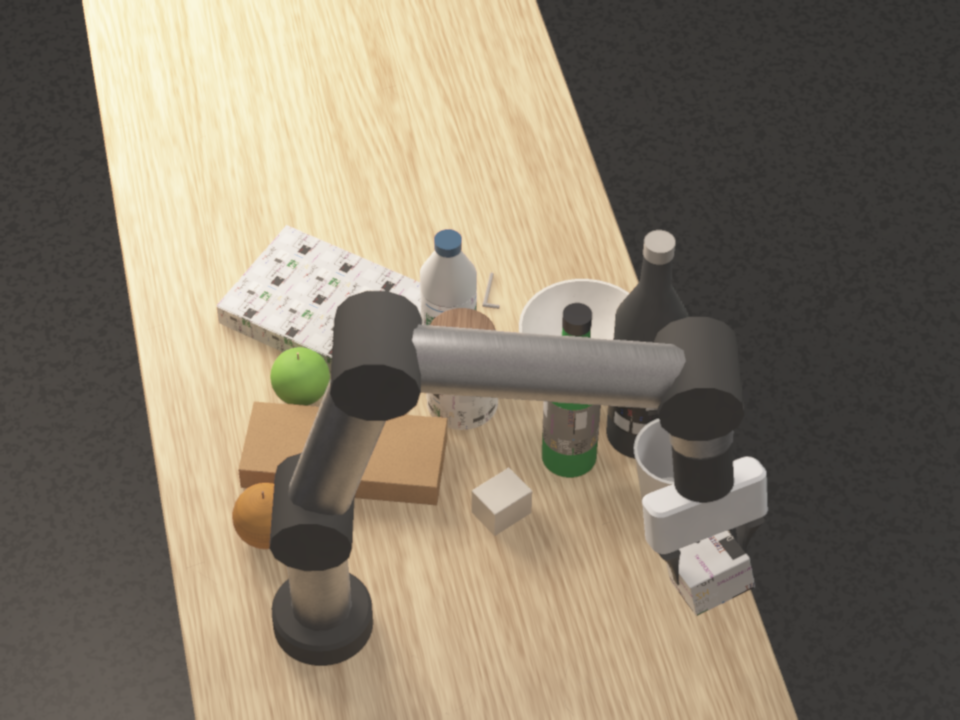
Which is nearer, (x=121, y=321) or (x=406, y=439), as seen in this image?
(x=406, y=439)

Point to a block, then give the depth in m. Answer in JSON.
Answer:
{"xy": [501, 501], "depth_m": 2.227}

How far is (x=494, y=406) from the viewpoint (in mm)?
2335

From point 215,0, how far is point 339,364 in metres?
1.111

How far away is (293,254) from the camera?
97.05 inches

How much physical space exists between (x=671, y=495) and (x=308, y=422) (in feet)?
1.516

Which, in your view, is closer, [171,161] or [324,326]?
[324,326]

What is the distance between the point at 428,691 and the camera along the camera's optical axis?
212.5 centimetres

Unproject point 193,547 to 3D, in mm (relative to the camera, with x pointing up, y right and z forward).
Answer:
(-195, -298, 2236)

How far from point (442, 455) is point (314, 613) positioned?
261 millimetres

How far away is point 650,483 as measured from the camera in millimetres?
2202

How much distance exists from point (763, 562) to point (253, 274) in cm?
113.8

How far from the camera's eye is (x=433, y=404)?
232.2 cm

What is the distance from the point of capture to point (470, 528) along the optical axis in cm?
225.3

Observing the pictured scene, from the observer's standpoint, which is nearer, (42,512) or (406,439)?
(406,439)

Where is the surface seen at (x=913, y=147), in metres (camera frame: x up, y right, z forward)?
(0.380, 0.774, 3.840)

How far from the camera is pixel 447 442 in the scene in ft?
7.634

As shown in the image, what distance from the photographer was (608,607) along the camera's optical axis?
2.190 meters
